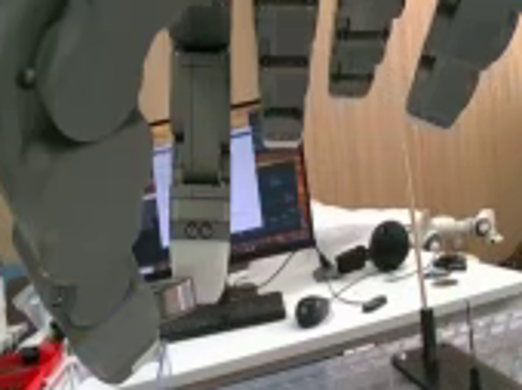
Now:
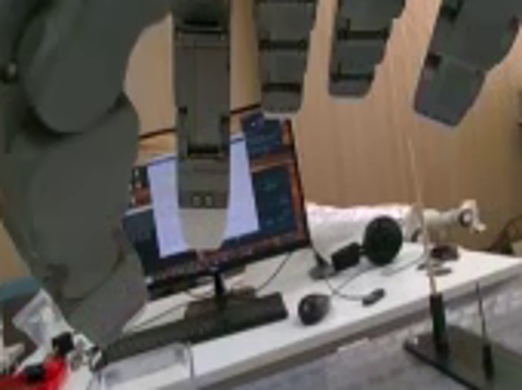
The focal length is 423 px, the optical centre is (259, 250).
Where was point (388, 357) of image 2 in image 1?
[373, 372]
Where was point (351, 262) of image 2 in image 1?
[356, 265]
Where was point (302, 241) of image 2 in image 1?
[306, 240]
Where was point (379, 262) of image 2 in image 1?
[384, 268]
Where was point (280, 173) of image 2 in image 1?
[287, 170]
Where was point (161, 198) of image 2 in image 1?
[164, 188]
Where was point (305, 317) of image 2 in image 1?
[302, 320]
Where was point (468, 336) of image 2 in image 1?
[458, 356]
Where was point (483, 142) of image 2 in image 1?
[504, 151]
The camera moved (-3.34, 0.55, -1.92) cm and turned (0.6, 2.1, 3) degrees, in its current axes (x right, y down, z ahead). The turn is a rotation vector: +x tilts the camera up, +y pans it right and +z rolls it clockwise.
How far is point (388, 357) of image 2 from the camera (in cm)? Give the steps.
Same point in image 1: (373, 372)
Lens distortion: small, but non-square pixels can throw off triangulation
Depth ≈ 47.3 cm
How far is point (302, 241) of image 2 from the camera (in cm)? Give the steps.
Same point in image 1: (306, 240)
Lens distortion: small
Without the rotation = (306, 240) rotated by (-0.6, -2.1, -3) degrees = (290, 242)
Disparity in x = 290 - 302 = -12 px
Pixels from centre = 290 - 259 = 31 px
Depth = (focal length * move right - pixels from centre * move ahead) / disparity = (423 * (-3.34) - 31 * (-1.92)) / (-12) = (-1412.82 - (-59.52)) / (-12) = -1353.3 / (-12) = 112.8 cm
